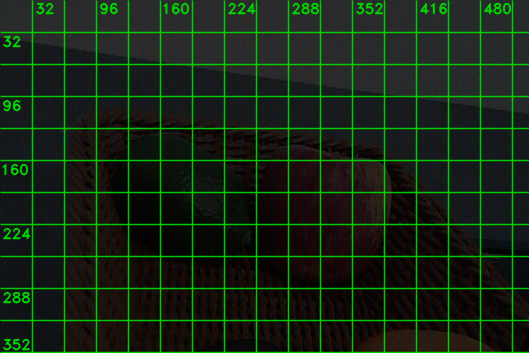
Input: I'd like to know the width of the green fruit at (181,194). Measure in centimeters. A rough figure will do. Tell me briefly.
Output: About 6 centimetres across.
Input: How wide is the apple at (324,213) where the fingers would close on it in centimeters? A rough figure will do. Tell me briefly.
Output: 7 centimetres wide.
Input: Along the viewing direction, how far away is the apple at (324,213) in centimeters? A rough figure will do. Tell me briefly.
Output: 34 centimetres.
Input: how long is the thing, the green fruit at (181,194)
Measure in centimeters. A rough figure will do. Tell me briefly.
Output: It's 8 centimetres long.
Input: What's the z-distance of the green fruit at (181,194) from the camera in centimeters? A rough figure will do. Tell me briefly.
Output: Approximately 35 centimetres.
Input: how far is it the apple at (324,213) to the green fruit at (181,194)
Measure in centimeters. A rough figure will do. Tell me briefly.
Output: About 7 centimetres apart.
